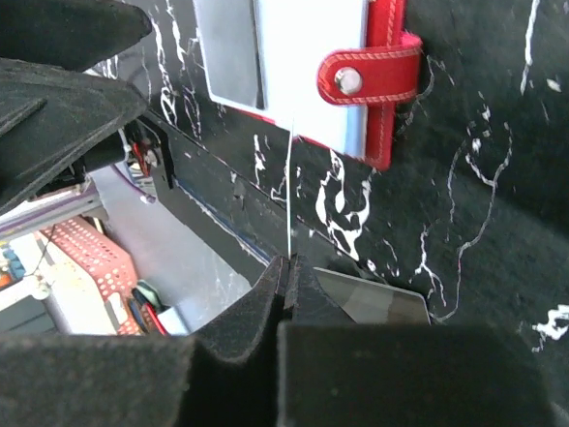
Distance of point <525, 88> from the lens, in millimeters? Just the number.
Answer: 140
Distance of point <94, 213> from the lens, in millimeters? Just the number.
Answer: 872
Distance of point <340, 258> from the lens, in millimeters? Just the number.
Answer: 271
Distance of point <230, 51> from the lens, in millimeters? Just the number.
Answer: 252
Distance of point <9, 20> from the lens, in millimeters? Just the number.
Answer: 208
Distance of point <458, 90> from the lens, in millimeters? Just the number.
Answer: 160
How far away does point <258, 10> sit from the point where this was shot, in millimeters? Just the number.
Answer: 219
